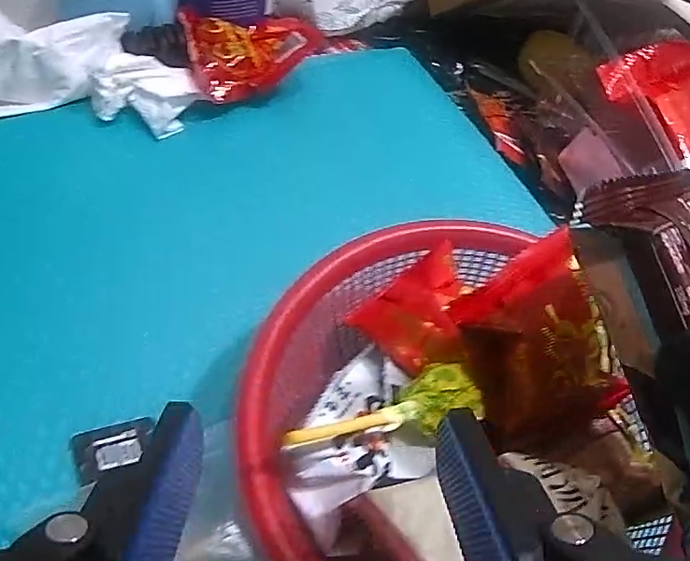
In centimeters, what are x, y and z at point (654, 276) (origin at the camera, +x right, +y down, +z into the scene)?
(7.2, -0.1, 12.0)

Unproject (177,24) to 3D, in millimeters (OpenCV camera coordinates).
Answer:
(-107, -165, 333)

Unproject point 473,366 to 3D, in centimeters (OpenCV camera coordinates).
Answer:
(4.4, 2.9, 19.2)

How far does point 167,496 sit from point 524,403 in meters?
0.126

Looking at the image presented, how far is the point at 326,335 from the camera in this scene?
21.6 cm

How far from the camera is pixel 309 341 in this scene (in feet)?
0.680

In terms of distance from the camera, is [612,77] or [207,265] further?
[612,77]

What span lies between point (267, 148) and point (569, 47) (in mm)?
239

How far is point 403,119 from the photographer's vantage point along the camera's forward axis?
360 mm

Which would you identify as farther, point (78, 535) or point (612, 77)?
point (612, 77)

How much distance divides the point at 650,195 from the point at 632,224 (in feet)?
0.045

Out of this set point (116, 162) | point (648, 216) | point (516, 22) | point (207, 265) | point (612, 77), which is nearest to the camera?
point (648, 216)

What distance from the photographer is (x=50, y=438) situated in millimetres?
207

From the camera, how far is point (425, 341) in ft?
0.656

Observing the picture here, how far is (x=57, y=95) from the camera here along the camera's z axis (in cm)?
31.2

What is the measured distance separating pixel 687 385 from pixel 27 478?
227mm

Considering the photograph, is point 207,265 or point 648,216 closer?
point 648,216

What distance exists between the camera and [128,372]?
0.232 meters

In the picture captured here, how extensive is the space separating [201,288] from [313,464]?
4.79 inches

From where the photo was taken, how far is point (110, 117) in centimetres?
30.7

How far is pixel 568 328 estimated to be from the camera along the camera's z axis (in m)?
0.176

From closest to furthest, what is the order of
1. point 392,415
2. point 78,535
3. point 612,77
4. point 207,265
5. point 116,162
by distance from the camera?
point 78,535
point 392,415
point 207,265
point 116,162
point 612,77

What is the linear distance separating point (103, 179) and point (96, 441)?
14.8 cm
